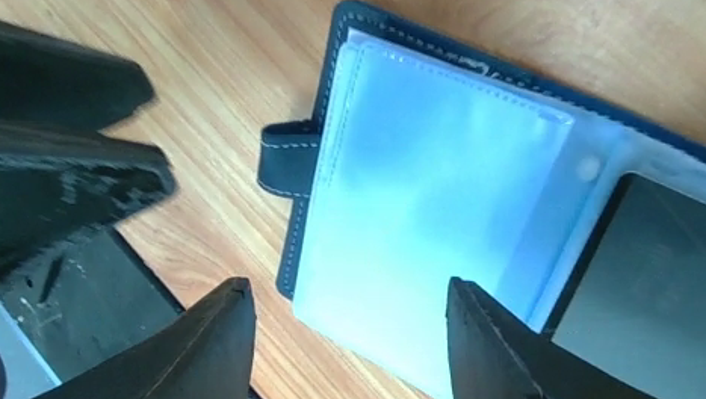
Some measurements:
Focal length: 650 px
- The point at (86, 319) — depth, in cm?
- 31.4cm
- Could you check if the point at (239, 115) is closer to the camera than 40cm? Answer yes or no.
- yes
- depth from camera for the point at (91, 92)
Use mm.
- 142mm
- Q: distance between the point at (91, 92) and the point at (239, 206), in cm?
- 9.5cm
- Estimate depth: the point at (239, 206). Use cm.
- 23.2cm
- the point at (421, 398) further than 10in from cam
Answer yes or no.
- no
